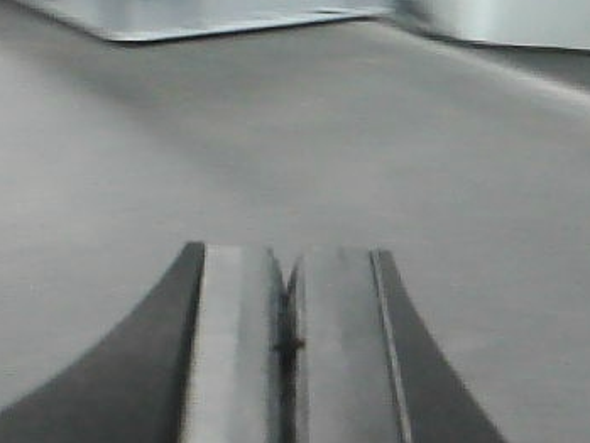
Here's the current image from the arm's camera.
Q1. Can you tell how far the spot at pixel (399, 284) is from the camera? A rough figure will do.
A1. approximately 10 cm

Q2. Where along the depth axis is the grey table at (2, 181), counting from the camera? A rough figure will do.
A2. approximately 51 cm

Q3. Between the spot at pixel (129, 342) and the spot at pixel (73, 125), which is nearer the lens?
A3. the spot at pixel (129, 342)

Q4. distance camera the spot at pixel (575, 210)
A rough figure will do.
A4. approximately 57 cm

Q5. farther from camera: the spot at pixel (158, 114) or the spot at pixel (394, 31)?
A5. the spot at pixel (394, 31)

